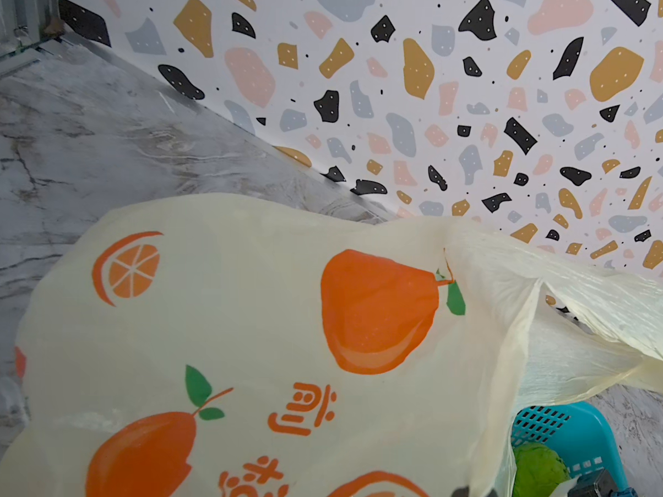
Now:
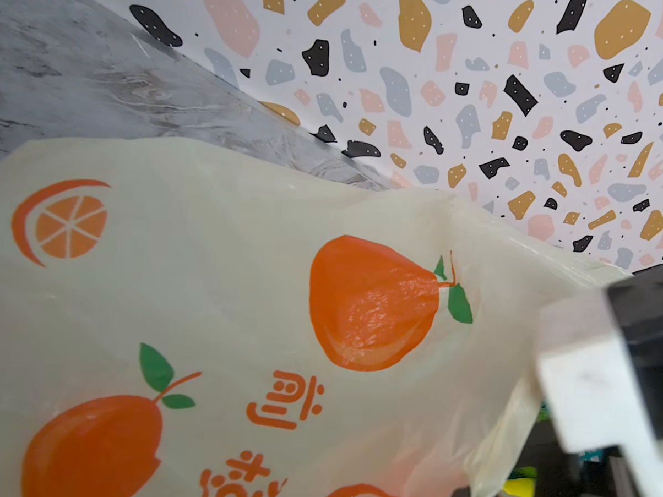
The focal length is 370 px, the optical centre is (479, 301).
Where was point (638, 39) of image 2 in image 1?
[632, 82]
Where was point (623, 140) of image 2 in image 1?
[622, 174]
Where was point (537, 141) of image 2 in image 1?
[537, 177]
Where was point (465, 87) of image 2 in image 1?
[466, 129]
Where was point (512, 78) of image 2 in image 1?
[512, 121]
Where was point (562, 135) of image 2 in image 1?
[562, 171]
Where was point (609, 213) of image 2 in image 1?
[611, 244]
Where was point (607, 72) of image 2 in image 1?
[603, 113]
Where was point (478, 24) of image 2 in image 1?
[478, 73]
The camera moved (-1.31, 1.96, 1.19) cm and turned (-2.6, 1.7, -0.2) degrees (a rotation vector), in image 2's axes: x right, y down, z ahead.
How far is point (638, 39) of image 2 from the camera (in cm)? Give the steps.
Same point in image 1: (632, 82)
Lens distortion: small, but non-square pixels can throw off triangulation
Depth by eye: about 46.2 cm
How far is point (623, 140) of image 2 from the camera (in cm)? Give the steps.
Same point in image 1: (622, 174)
Lens distortion: small, but non-square pixels can throw off triangulation
Depth by eye: about 55.7 cm
